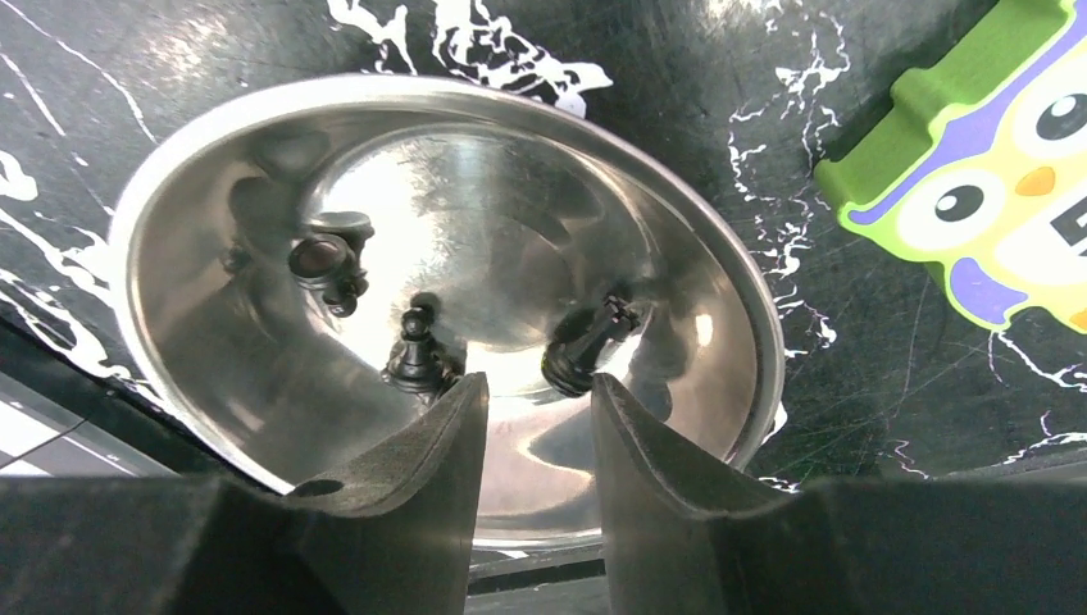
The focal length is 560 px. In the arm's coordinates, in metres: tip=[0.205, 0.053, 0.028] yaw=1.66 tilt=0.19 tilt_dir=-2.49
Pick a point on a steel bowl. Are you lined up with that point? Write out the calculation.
Steel bowl: at (530, 217)
Spot straight below the gripper: (542, 363)
Gap right in the image ≈ -0.003 m
Gap up in the image ≈ 0.043 m
Image right, in the arm's axes = (cos(yaw), sin(yaw)) = (cos(1.66), sin(1.66)) = (-0.089, 0.996)
Image up, in the arm's axes = (-sin(yaw), cos(yaw)) = (-0.996, -0.089)
Move = gap right * image right + gap up * image up = -0.003 * (-0.089, 0.996) + 0.043 * (-0.996, -0.089) = (-0.043, -0.007) m
Target = tip + move = (0.205, 0.053) + (-0.043, -0.007) = (0.162, 0.046) m
Length of the move = sqrt((-0.043)^2 + (-0.007)^2) = 0.044 m
Lined up (within 0.02 m)? 0.044 >= 0.02, so no
